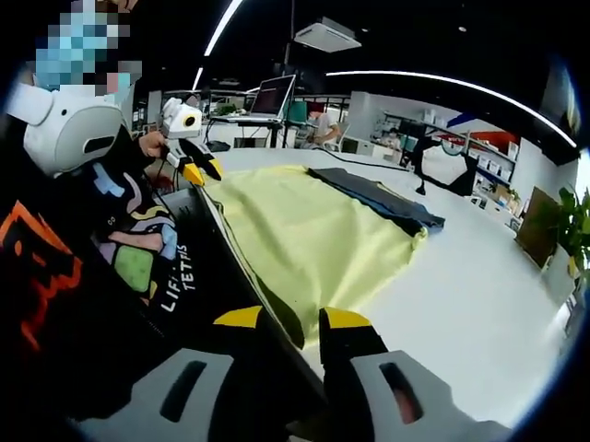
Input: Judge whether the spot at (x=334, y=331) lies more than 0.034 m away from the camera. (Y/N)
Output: Y
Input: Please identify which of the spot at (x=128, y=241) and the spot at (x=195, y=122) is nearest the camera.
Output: the spot at (x=128, y=241)
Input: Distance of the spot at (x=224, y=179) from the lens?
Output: about 0.35 m
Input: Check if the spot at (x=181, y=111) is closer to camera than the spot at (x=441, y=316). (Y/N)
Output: N
